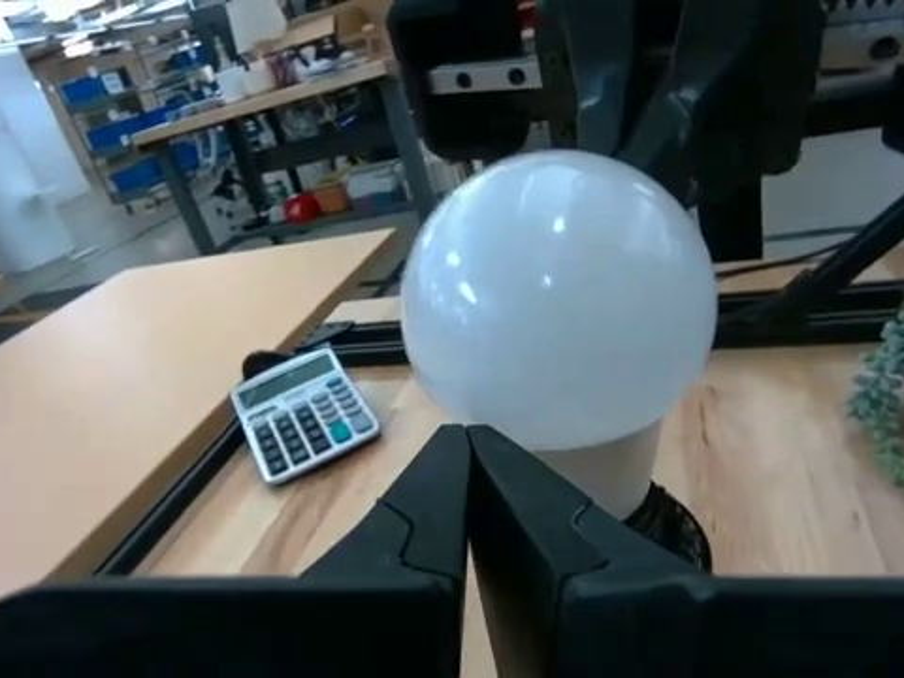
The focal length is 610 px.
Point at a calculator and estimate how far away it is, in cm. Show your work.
Pixel: (304, 413)
Opposite edges: (247, 441), (355, 387)
Size in pixels = √((355 − 247)² + (441 − 387)²) = 121 px
True size ≈ 12.0 cm
Distance = focal length × true size / size in pixels = 610 × 12.0 / 121 = 60.5 cm
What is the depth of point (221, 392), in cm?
75.3
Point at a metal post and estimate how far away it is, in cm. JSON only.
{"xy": [183, 196], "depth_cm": 298.0}
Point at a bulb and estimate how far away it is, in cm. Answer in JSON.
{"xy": [560, 281], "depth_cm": 12.0}
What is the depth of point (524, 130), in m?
0.233
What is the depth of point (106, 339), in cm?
107.1
